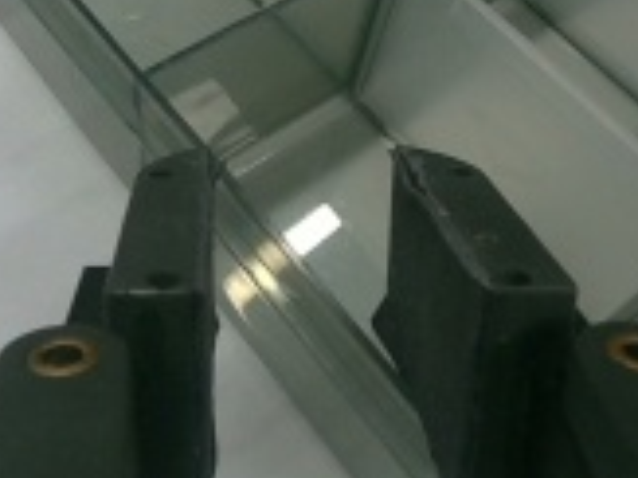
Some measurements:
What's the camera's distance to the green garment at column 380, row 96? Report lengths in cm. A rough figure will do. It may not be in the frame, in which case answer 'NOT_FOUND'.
NOT_FOUND
Depth to the thin side wall at column 272, row 268, please. Report lengths in cm. A rough figure will do. It may not be in the frame, in which case answer 'NOT_FOUND'.
9 centimeters.
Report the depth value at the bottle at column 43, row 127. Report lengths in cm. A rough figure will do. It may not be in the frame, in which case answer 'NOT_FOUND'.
NOT_FOUND
Please determine how far apart the spot at pixel column 502, row 174 and the spot at pixel column 260, row 256 are. Report lengths in cm. A rough figure will do.
6 centimeters.
